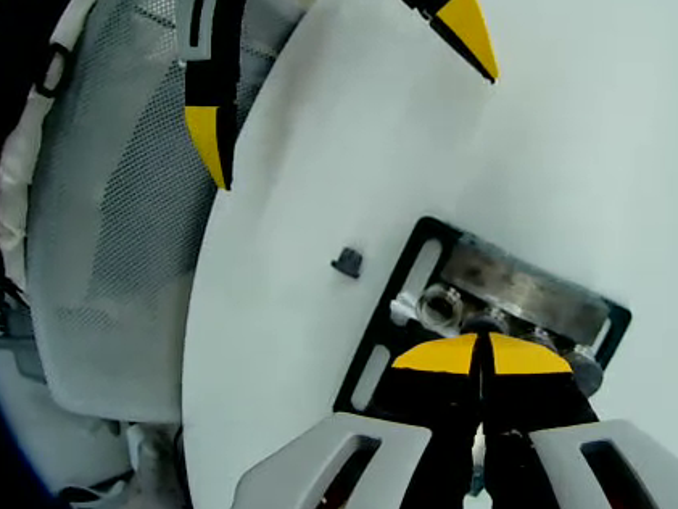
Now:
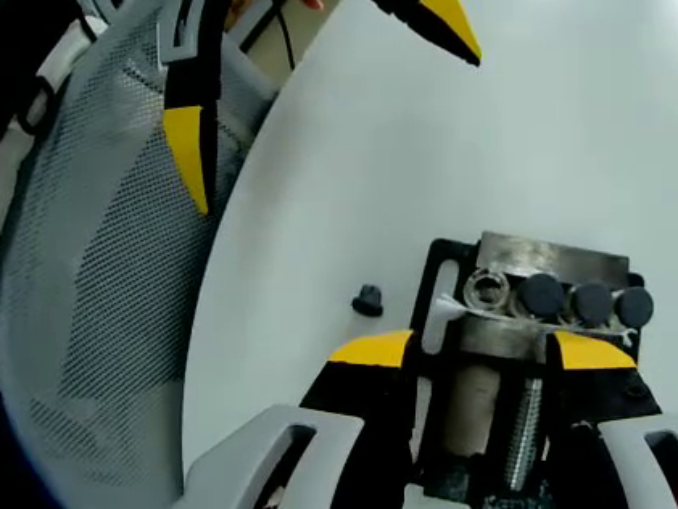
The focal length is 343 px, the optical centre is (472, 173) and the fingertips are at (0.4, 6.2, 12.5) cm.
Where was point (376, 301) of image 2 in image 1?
[353, 268]
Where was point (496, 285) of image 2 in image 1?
[449, 307]
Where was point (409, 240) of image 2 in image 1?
[400, 210]
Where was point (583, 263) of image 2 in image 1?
[555, 305]
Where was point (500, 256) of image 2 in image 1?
[466, 274]
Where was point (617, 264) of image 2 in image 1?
[592, 315]
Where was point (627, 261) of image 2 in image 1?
[605, 313]
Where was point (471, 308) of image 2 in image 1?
[420, 318]
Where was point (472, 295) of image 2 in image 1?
[425, 307]
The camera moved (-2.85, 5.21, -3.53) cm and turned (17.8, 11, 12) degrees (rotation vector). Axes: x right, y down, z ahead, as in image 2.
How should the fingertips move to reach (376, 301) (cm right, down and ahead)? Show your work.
Same point in image 1: (353, 268)
Lens distortion: small
Corrected for the turn = (353, 268) rotated by (-17.8, -11, -12) degrees = (286, 454)
Parallax in y = 454 − 301 = 153 px
Pixels from centre = 454 − 173 = 281 px
Depth = (focal length × move down − pixels from centre × move ahead) ÷ parallax = (343 × 5.21 − 281 × (-3.53)) ÷ 153 = (1787.03 − (-991.93)) ÷ 153 = 2778.96 ÷ 153 = 18.2 cm
Right of the camera ≈ -5.5 cm
Down from the camera ≈ 7.4 cm
From the fingertips = (right, down, depth) − fingertips = (-5.5, 7.4, 18.2) − (0.4, 6.2, 12.5) = (-5.9, 1.2, 5.7) cm
Between the fingers? no
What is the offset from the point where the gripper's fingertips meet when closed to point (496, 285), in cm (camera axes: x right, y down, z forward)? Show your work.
Same point in image 1: (449, 307)
Lens distortion: small
Corrected for the turn = (449, 307) rotated by (-17.8, -11, -12) degrees = (418, 468)
Parallax in y = 468 − 285 = 183 px
Pixels from centre = 468 − 173 = 295 px
Depth = (focal length × move down − pixels from centre × move ahead) ÷ parallax = (343 × 5.21 − 295 × (-3.53)) ÷ 183 = (1787.03 − (-1041.35)) ÷ 183 = 2828.38 ÷ 183 = 15.5 cm
Right of the camera ≈ 1.1 cm
Down from the camera ≈ 5.3 cm
From the fingertips = (right, down, depth) − fingertips = (1.1, 5.3, 15.5) − (0.4, 6.2, 12.5) = (0.7, -0.9, 3.0) cm
Between the fingers? no
